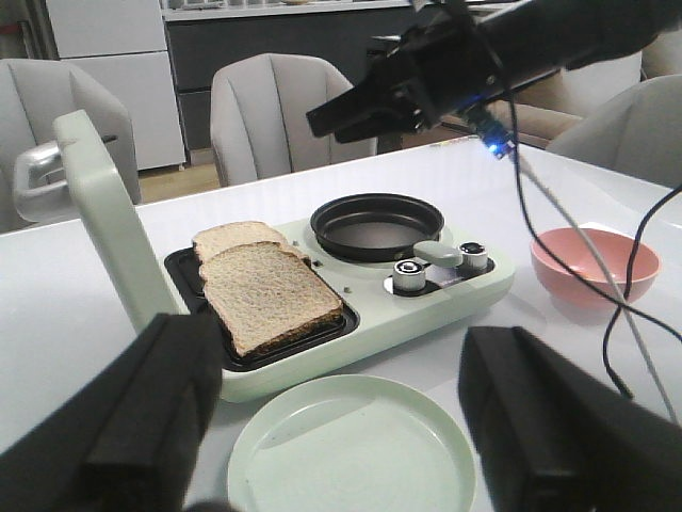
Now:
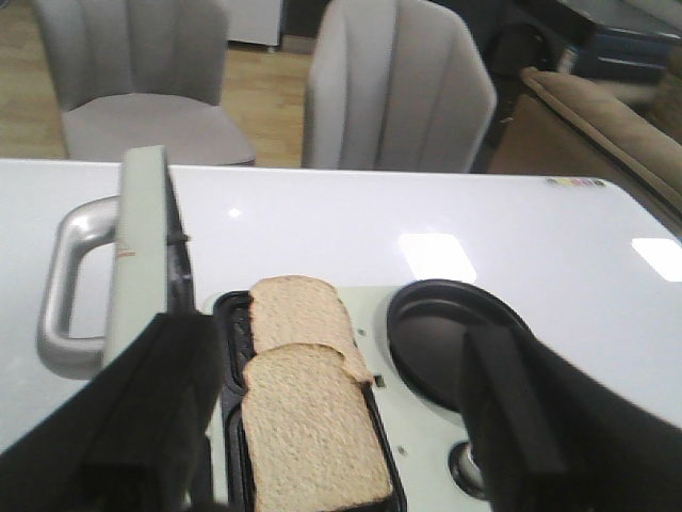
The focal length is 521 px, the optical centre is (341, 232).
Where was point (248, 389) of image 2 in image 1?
[206, 281]
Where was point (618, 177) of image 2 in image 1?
hidden
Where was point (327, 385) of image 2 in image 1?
[271, 263]
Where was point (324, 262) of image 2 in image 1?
hidden
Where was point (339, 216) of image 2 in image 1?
[262, 205]
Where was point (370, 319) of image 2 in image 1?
[300, 234]
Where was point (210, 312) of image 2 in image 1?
[165, 272]
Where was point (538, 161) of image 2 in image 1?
hidden
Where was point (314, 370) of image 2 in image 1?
[258, 257]
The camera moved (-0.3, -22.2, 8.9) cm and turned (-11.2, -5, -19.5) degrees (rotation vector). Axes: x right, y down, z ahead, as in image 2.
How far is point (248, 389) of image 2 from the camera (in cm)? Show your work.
Same point in image 1: (206, 281)
Lens distortion: small
Corrected for the turn = (206, 281) rotated by (11.2, 5, 19.5) degrees = (261, 141)
Shift in y = 141 - 389 = -248 px
Pixels from centre = 141 - 232 = -91 px
Depth = (focal length * move down - pixels from centre * move ahead) / shift = (521 * (-22.2) - (-91) * 8.9) / (-248) = (-11566.2 - (-809.9)) / (-248) = -10756.3 / (-248) = 43.4 cm
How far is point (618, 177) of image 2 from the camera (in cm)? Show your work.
Same point in image 1: hidden, so can't triangulate
Estimated depth ≈ 149.5 cm
